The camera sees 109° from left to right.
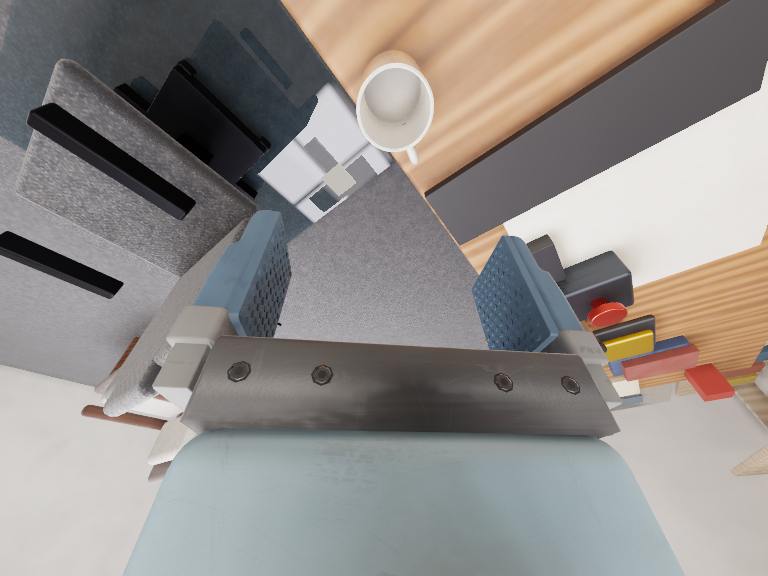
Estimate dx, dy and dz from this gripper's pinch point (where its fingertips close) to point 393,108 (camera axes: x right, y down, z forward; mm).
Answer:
(11, -243, 262)

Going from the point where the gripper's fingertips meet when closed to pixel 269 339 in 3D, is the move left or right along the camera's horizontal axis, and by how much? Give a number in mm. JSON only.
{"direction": "left", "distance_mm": 30}

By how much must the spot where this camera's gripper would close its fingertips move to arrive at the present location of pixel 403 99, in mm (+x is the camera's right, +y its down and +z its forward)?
(25, -250, 254)

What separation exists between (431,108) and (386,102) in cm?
10.4

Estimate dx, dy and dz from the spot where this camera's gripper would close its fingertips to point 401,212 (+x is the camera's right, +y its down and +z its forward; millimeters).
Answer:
(87, -374, 1276)

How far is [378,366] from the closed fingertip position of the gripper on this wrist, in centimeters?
7.4

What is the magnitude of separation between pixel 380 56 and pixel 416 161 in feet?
0.413

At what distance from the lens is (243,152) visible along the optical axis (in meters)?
1.084

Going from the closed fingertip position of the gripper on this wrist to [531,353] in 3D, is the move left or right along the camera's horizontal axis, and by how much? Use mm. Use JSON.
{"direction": "right", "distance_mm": 37}

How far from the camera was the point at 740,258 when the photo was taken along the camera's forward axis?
63.7 cm

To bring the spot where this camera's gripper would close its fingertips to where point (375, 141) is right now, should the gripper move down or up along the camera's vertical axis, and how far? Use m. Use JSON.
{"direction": "up", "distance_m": 0.170}

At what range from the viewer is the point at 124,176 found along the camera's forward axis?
1.935 ft

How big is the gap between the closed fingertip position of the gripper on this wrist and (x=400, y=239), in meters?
1.434

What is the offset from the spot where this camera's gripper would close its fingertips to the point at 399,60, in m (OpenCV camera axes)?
(0.014, -0.231, 0.165)

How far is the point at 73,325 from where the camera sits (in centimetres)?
212.0

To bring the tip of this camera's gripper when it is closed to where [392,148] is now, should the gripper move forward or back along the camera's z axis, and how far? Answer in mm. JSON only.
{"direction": "forward", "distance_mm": 219}

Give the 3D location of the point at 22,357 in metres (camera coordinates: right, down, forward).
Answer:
(-3.296, 0.634, 2.489)

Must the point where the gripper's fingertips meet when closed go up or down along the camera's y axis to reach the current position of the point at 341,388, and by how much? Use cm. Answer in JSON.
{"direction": "down", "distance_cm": 3.7}

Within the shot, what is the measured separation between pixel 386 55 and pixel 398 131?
0.084 m

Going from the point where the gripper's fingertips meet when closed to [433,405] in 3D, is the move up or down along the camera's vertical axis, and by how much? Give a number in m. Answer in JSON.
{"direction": "down", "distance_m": 0.041}
